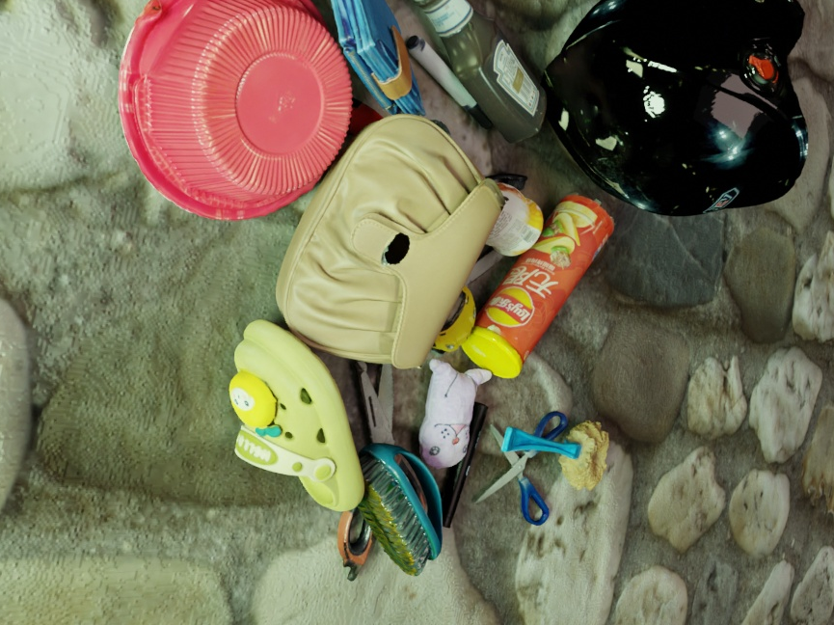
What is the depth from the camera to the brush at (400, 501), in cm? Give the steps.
Edges: (403, 448), (403, 571)
Physical size across the view: about 11.3 cm
Size in pixels = 571 - 448 = 123 px
Focal length: about 880 px
Depth = focal length * physical size / size in pixels = 880 * 11.3 / 123 = 80.8 cm
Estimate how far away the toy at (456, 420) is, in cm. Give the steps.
Edges: (455, 369), (433, 468)
Physical size across the view: about 10.2 cm
Size in pixels = sqrt((455 - 433)^2 + (468 - 369)^2) = 101 px
Depth = focal length * physical size / size in pixels = 880 * 10.2 / 101 = 88.9 cm
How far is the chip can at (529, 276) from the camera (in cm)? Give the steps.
Edges: (592, 199), (481, 368)
Physical size across the view: about 21.4 cm
Size in pixels = sqrt((592 - 481)^2 + (368 - 199)^2) = 202 px
Depth = focal length * physical size / size in pixels = 880 * 21.4 / 202 = 93.2 cm
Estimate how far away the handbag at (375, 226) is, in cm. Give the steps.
Edges: (435, 122), (321, 350)
Physical size across the view: about 20.8 cm
Size in pixels = sqrt((435 - 321)^2 + (350 - 122)^2) = 255 px
Depth = focal length * physical size / size in pixels = 880 * 20.8 / 255 = 71.8 cm
